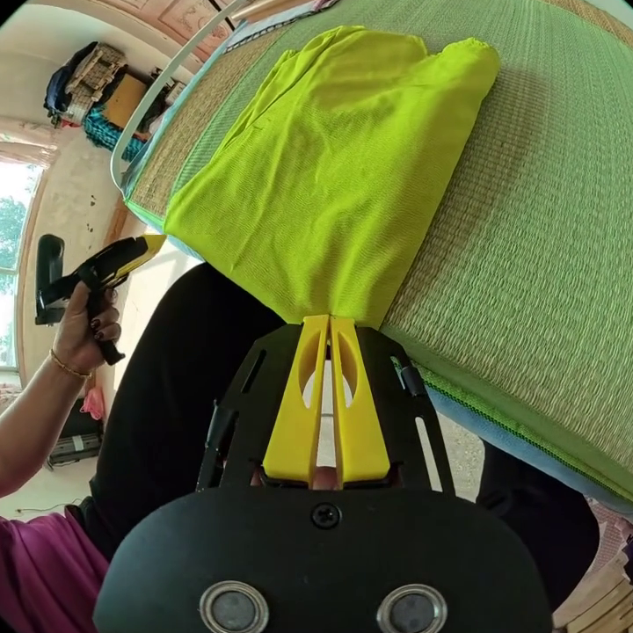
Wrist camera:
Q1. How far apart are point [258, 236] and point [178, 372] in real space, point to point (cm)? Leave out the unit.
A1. 15.3

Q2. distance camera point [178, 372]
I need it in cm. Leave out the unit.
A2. 22.0

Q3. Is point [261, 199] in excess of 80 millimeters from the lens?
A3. yep

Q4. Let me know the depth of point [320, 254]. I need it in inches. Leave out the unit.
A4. 6.7

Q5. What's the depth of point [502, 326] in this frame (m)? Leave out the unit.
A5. 0.129

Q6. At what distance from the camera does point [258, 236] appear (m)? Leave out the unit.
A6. 0.197

